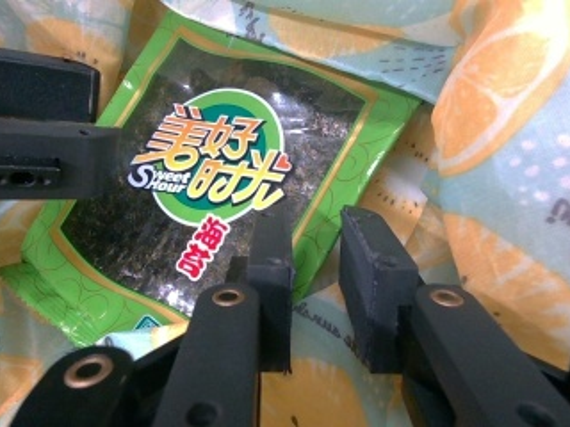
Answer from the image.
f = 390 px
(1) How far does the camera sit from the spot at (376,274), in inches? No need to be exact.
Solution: 3
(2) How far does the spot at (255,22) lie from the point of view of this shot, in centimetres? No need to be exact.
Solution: 13
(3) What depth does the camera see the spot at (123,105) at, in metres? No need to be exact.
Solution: 0.15
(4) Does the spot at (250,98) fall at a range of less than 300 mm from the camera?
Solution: Yep
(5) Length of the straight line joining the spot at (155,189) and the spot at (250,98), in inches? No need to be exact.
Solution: 2
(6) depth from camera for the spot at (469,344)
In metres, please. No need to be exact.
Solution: 0.06
